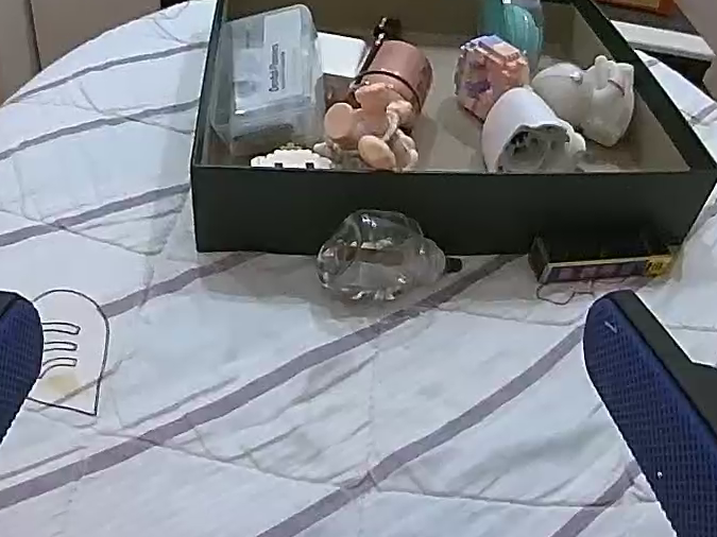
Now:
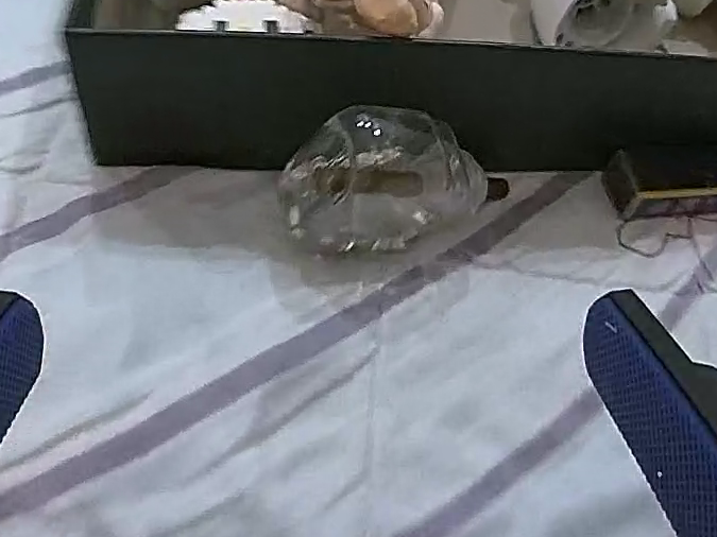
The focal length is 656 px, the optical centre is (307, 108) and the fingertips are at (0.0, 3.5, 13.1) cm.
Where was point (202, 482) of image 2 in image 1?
[272, 422]
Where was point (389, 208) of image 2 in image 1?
[381, 272]
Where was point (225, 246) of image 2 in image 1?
[283, 296]
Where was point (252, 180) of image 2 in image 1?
[299, 259]
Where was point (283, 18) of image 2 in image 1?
[316, 161]
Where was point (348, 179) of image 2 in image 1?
[356, 253]
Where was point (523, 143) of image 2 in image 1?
[473, 233]
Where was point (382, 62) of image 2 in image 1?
[379, 184]
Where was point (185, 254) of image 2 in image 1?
[258, 300]
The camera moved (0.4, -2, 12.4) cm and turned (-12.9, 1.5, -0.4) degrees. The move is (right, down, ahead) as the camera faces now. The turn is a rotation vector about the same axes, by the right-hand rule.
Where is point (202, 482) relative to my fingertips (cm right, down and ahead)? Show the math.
Match in image 1: (272, 422)
Lens distortion: noticeable, but triangulation still works here
Without the rotation = (272, 422) rotated by (12.9, -1.5, 0.4) degrees = (256, 256)
Shift in y = 256 - 482 = -226 px
Pixels from centre = 256 - 108 = 148 px
Depth = (focal length * move down - pixels from centre * move ahead) / shift = (656 * (-2) - 148 * 12.4) / (-226) = (-1312 - 1835.2) / (-226) = -3147.2 / (-226) = 13.9 cm
Right of the camera ≈ -2.5 cm
Down from the camera ≈ 9.1 cm
From the fingertips = (right, down, depth) - fingertips = (-2.5, 9.1, 13.9) - (0.0, 3.5, 13.1) = (-2.5, 5.6, 0.8) cm
Would closing now pinch that exact spot? no
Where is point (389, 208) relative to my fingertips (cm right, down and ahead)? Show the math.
Match in image 1: (381, 272)
Lens distortion: small
Without the rotation = (381, 272) rotated by (12.9, -1.5, 0.4) degrees = (361, 121)
Shift in y = 121 - 208 = -87 px
Pixels from centre = 121 - 108 = 13 px
Depth = (focal length * move down - pixels from centre * move ahead) / shift = (656 * (-2) - 13 * 12.4) / (-87) = (-1312 - 161.2) / (-87) = -1473.2 / (-87) = 16.9 cm
Right of the camera = (x - centre x) * depth / focal length = (389 - 307) * 16.9 / 656 = 2.1 cm
Down from the camera = (y - centre y) * depth / focal length = (208 - 108) * 16.9 / 656 = 2.6 cm
From the fingertips = (right, down, depth) - fingertips = (2.1, 2.6, 16.9) - (0.0, 3.5, 13.1) = (2.1, -0.9, 3.8) cm
Would closing now pinch that exact spot? no
